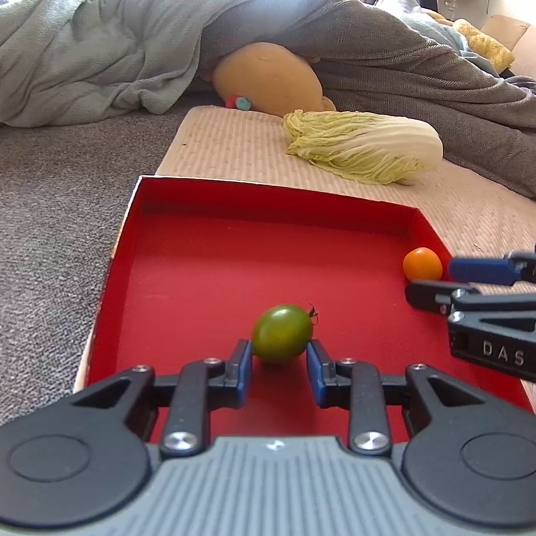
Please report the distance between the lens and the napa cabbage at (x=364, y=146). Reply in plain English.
The distance from the camera to the napa cabbage at (x=364, y=146) comes out to 34.3 cm.
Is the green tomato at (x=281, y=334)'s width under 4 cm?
Yes.
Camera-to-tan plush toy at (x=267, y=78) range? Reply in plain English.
The range from the camera to the tan plush toy at (x=267, y=78) is 41.6 cm.
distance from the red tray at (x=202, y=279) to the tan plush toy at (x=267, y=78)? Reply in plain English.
From the red tray at (x=202, y=279) to the tan plush toy at (x=267, y=78) it is 35.7 cm.
